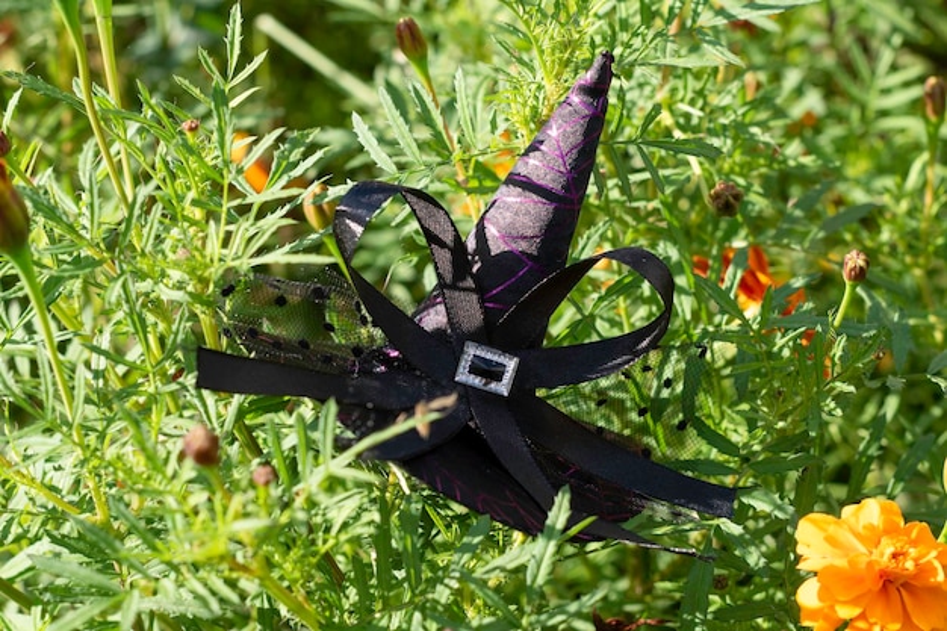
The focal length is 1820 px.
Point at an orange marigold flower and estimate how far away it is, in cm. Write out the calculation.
Location: (751, 280)
Edges: (695, 256), (797, 304)
Apparent size = sqrt((797 - 695)^2 + (304 - 256)^2) = 113 px
True size ≈ 4.6 cm
Distance = focal length * true size / apparent size = 1820 * 4.6 / 113 = 74.1 cm
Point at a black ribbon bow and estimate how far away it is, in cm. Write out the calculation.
Location: (489, 348)
Edges: (380, 185), (639, 543)
Apparent size = sqrt((639 - 380)^2 + (543 - 185)^2) = 442 px
True size ≈ 13.9 cm
Distance = focal length * true size / apparent size = 1820 * 13.9 / 442 = 57.2 cm
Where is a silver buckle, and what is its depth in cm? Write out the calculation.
Location: (486, 368)
Edges: (460, 359), (512, 377)
Apparent size = sqrt((512 - 460)^2 + (377 - 359)^2) = 55 px
True size ≈ 1.7 cm
Distance = focal length * true size / apparent size = 1820 * 1.7 / 55 = 56.3 cm
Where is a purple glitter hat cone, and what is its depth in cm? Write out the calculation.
Location: (537, 200)
Edges: (431, 330), (613, 58)
Apparent size = sqrt((613 - 431)^2 + (330 - 58)^2) = 327 px
True size ≈ 10.5 cm
Distance = focal length * true size / apparent size = 1820 * 10.5 / 327 = 58.4 cm
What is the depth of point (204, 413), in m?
0.58
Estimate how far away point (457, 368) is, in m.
0.56
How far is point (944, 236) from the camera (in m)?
0.84
